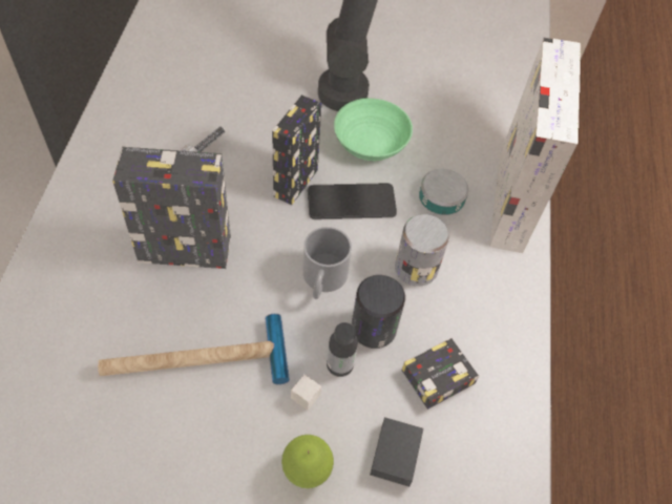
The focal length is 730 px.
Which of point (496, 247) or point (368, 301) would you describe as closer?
point (368, 301)

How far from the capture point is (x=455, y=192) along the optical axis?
128.7 cm

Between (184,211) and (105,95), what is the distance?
478 mm

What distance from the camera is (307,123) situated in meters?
1.177

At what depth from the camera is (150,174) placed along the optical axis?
3.404 feet

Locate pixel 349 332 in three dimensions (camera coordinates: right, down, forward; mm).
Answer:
(19, 115, 1037)

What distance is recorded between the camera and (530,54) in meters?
1.552

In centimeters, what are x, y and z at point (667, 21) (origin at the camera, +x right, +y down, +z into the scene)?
(64.6, -45.0, 144.0)

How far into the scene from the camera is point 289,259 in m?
1.230

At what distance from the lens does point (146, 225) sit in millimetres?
1116

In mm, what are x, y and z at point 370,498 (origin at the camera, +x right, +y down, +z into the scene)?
(48, 345, 1019)

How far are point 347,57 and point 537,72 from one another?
35.0 centimetres

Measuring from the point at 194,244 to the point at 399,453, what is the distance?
45.1 centimetres

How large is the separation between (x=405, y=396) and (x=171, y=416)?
352 mm

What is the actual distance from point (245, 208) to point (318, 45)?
453 millimetres

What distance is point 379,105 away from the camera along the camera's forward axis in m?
1.391

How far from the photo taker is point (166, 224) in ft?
3.645

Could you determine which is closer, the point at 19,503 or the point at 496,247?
the point at 19,503

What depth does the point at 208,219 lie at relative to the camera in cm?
109.7

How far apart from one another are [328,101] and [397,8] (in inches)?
13.78
